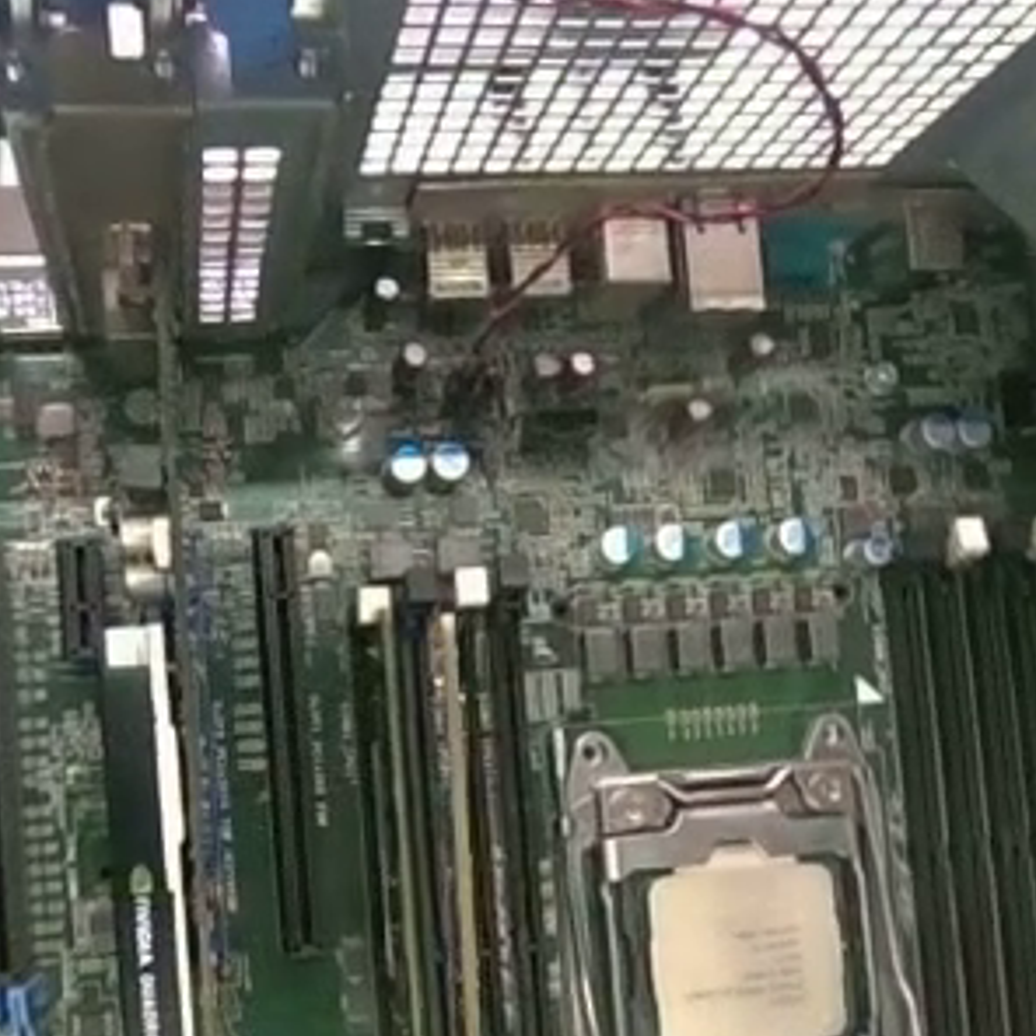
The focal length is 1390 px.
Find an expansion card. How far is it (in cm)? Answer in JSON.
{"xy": [138, 859], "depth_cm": 22.4}
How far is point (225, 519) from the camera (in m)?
0.300
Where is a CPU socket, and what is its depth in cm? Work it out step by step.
Position in the image: (747, 964)
Opposite edges: (564, 974), (898, 938)
Size in the image = √((898 - 564)² + (974 - 938)²) = 336 px
Real size ≈ 7.7 cm
Depth = focal length × real size / size in the image = 1390 × 7.7 / 336 = 31.9 cm
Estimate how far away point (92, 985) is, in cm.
28.7
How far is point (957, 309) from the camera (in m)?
0.329
